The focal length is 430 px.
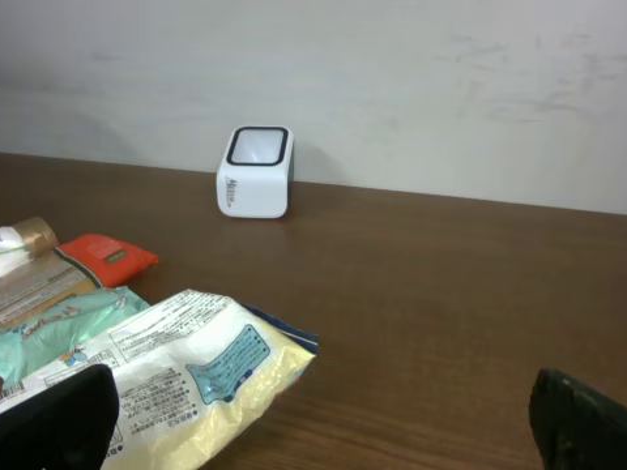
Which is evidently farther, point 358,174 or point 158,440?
point 358,174

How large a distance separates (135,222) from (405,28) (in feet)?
1.39

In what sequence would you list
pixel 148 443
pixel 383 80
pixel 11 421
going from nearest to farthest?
1. pixel 11 421
2. pixel 148 443
3. pixel 383 80

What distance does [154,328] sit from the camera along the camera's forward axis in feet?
1.03

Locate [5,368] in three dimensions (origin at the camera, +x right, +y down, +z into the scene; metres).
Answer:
(-0.210, 0.091, 0.291)

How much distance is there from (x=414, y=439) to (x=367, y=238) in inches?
10.47

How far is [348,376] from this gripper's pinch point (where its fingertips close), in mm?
239

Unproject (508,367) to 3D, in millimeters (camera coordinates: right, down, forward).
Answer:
(153, 104, 327)

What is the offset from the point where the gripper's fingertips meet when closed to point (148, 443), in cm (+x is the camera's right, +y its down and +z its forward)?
(-9.5, 8.4, 14.6)

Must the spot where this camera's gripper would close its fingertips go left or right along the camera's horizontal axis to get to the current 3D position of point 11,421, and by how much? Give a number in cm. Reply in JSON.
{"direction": "left", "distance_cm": 4.9}

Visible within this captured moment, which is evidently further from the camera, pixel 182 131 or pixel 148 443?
pixel 182 131

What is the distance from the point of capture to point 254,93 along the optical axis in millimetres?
621

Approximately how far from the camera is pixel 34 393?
26.0cm

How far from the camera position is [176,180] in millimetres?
671

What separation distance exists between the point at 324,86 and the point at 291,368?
0.43 metres

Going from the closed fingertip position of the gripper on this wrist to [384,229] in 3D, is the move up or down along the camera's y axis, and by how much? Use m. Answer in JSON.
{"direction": "up", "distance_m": 0.042}

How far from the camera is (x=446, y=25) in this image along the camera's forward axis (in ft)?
1.68

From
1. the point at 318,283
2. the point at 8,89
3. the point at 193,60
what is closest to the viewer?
the point at 318,283

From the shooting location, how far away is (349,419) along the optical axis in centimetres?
28.8

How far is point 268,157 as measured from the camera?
1.810ft

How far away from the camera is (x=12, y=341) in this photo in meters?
0.30

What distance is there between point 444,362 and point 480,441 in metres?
0.07

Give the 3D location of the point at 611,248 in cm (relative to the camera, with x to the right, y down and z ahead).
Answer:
(34.6, 1.6, 48.0)

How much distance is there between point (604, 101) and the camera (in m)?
0.50

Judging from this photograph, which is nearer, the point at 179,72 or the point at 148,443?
the point at 148,443

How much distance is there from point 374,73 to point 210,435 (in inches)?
18.79

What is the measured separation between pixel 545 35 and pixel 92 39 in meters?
0.64
